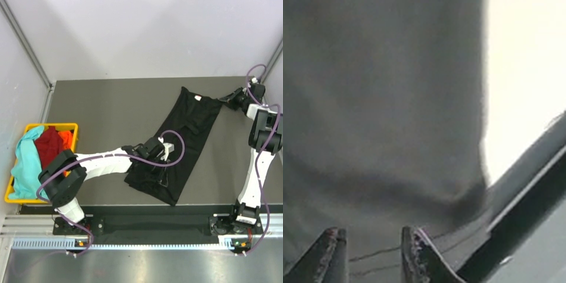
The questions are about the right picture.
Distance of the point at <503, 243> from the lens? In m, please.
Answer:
0.259
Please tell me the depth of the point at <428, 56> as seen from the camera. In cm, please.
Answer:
19.3
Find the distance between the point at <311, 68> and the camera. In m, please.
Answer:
0.170
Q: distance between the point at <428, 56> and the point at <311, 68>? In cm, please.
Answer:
4.2
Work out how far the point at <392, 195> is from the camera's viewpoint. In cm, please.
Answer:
20.7
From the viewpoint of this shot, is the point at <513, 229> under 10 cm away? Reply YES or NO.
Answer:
NO.
